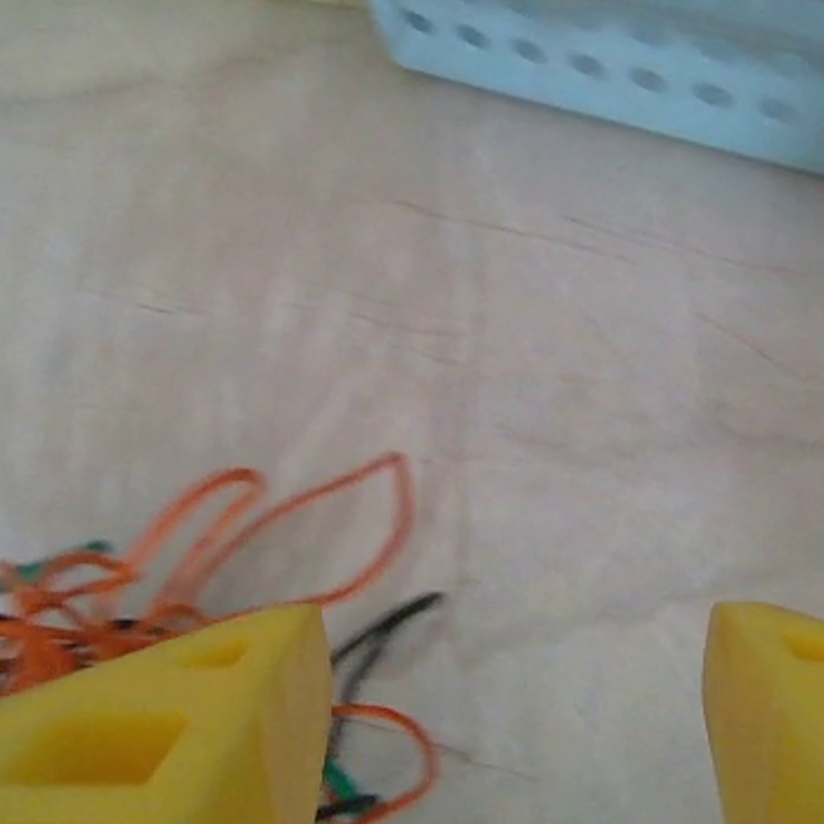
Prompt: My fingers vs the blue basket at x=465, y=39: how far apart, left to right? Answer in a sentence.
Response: My estimate is 0.4in left.

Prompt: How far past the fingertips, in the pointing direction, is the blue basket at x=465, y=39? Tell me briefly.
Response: 6.3in forward.

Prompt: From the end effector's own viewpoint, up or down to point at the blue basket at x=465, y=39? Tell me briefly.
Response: Up, in the image.

